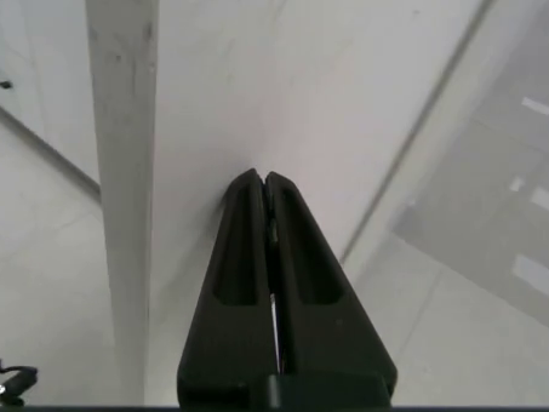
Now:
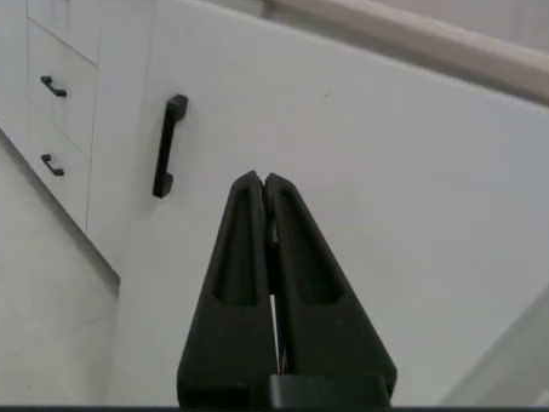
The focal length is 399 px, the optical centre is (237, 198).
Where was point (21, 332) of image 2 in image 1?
[5, 239]
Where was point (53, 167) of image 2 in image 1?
[0, 81]
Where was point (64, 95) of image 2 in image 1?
out of view
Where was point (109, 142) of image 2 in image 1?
[47, 39]
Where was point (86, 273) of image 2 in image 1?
[56, 181]
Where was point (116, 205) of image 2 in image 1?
[69, 104]
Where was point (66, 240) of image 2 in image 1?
[30, 154]
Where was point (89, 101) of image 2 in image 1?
out of view
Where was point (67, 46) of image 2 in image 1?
out of view
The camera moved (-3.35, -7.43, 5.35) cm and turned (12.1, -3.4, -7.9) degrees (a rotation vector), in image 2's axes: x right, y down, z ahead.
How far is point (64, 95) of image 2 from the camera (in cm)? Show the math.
In image 1: out of view, so can't triangulate
Depth ≈ 90.6 cm
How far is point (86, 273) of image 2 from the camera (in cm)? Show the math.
In image 1: (56, 181)
Lens distortion: small
Corrected for the turn = (56, 181) rotated by (-12.1, 3.4, 7.9) degrees = (81, 242)
Shift in y = 242 − 273 = -31 px
Pixels from centre = 242 − 198 = 44 px
Depth = (focal length × move down − pixels from centre × move ahead) ÷ shift = (399 × (-7.43) − 44 × 5.35) ÷ (-31) = (-2964.57 − 235.4) ÷ (-31) = -3199.97 ÷ (-31) = 103.2 cm
